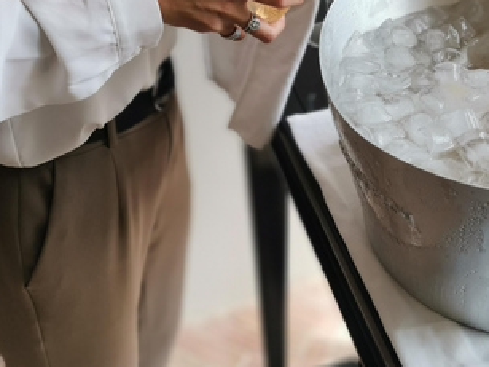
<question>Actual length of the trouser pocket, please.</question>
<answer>The longest side of the trouser pocket is approximately 16 cm.</answer>
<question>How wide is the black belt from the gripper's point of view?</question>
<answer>To fit around the black belt, the fingers should spread 3 cm.</answer>
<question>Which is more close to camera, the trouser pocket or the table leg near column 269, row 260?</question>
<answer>In the comparison between the trouser pocket and the table leg near column 269, row 260, the closer to the camera is the trouser pocket.</answer>
